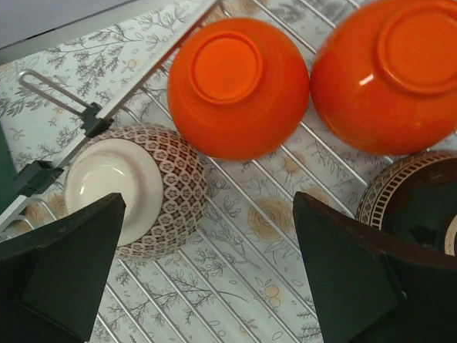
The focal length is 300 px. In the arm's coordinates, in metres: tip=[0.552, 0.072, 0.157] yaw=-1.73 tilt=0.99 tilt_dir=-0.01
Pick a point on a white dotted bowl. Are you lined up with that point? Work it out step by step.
White dotted bowl: pixel (137, 189)
Spot straight below the gripper: (242, 197)
Offset right in the picture ≈ -0.054 m
Offset up in the picture ≈ 0.006 m
Picture right, in the arm's axes = (cos(yaw), sin(yaw)) = (cos(-1.73), sin(-1.73)) = (-0.159, -0.987)
Picture up, in the arm's axes = (-sin(yaw), cos(yaw)) = (0.987, -0.159)
Move = offset right · picture right + offset up · picture up = -0.054 · (-0.159, -0.987) + 0.006 · (0.987, -0.159) = (0.015, 0.052) m
Target = tip + move = (0.552, 0.072) + (0.015, 0.052) = (0.567, 0.124) m
Distance to move = √(0.015² + 0.052²) = 0.054 m
Lined up (within 0.02 m)? 0.054 ≥ 0.02, so no
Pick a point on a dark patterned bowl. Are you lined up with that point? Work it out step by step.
Dark patterned bowl: pixel (414, 205)
Spot straight below the gripper: (242, 197)
Offset right in the picture ≈ 0.109 m
Offset up in the picture ≈ -0.004 m
Picture right, in the arm's axes = (cos(yaw), sin(yaw)) = (cos(-1.73), sin(-1.73)) = (-0.159, -0.987)
Picture up, in the arm's axes = (-sin(yaw), cos(yaw)) = (0.987, -0.159)
Move = offset right · picture right + offset up · picture up = 0.109 · (-0.159, -0.987) + (-0.004) · (0.987, -0.159) = (-0.021, -0.107) m
Target = tip + move = (0.552, 0.072) + (-0.021, -0.107) = (0.531, -0.035) m
Distance to move = √((-0.021)² + (-0.107)²) = 0.109 m
Lined up (within 0.02 m)? 0.109 ≥ 0.02, so no
